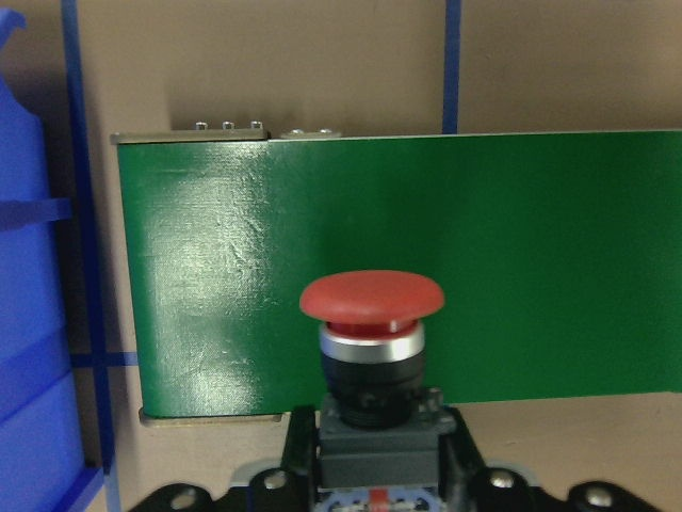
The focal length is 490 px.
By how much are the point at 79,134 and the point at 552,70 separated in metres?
0.309

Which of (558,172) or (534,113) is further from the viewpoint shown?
(534,113)

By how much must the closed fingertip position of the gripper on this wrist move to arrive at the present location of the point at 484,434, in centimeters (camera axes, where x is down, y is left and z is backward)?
(7.2, -9.1, -20.2)

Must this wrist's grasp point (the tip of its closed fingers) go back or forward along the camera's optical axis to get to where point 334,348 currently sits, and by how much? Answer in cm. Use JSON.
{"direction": "back", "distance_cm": 1.9}

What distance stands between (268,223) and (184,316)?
0.068 meters

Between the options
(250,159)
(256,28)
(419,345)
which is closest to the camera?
(419,345)

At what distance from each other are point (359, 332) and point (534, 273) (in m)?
0.166

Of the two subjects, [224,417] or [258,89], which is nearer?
[224,417]

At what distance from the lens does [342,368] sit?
5.52 inches

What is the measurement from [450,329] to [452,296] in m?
0.019

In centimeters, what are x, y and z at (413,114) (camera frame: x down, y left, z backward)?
(-9.4, -4.6, -32.3)

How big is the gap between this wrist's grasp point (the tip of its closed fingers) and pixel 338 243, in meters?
0.125

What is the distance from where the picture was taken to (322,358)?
0.488 ft

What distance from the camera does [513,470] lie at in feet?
0.378

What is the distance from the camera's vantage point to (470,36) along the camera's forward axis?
31.7cm

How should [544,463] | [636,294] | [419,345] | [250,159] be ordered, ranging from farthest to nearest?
[544,463] → [636,294] → [250,159] → [419,345]

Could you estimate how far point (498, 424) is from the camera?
362 millimetres

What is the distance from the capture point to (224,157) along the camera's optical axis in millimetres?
256

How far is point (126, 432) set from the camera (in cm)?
35.2

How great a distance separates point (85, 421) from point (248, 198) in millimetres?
217

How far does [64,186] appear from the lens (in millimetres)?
322

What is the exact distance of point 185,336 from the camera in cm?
27.1

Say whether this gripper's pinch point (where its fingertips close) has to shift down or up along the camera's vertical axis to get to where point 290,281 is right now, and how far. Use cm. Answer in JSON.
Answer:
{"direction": "up", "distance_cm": 4.5}

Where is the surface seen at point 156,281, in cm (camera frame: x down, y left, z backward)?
(1.2, 10.1, -26.5)

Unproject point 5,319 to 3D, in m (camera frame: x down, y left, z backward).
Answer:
(0.033, 0.184, -0.269)

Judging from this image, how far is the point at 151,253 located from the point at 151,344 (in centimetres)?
5.0
